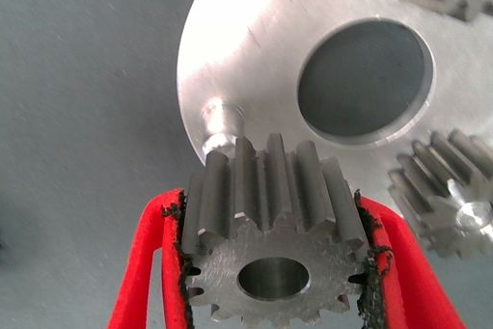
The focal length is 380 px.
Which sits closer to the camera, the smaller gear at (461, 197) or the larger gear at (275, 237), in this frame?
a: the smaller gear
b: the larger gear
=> b
